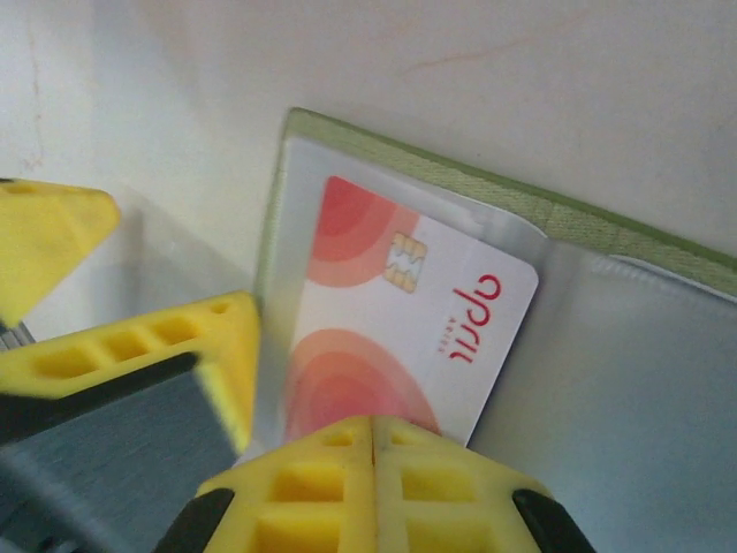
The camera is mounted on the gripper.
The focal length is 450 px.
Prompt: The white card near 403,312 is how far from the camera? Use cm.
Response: 11.1 cm, roughly.

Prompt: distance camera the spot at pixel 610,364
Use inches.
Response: That's 3.3 in.

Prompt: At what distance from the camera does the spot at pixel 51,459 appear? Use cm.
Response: About 7.4 cm from the camera.

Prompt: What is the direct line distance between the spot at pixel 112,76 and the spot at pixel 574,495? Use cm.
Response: They're about 22.6 cm apart.

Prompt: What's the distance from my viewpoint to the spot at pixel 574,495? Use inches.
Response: Somewhere near 3.6 in.

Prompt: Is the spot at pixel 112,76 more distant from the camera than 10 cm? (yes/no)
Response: yes

